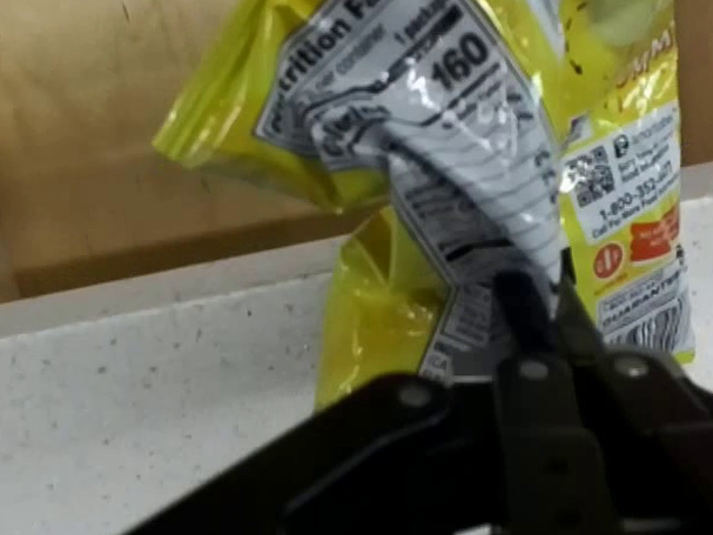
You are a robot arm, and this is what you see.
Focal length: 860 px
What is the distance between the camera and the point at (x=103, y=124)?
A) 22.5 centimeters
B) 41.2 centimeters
B) 41.2 centimeters
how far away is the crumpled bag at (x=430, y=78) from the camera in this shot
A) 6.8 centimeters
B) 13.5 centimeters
B) 13.5 centimeters
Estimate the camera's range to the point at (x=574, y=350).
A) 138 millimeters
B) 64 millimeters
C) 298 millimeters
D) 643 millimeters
A) 138 millimeters
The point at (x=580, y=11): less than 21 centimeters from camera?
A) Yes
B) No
A) Yes
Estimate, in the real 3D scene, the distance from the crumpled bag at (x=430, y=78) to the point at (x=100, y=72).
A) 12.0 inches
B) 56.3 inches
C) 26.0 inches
A) 12.0 inches
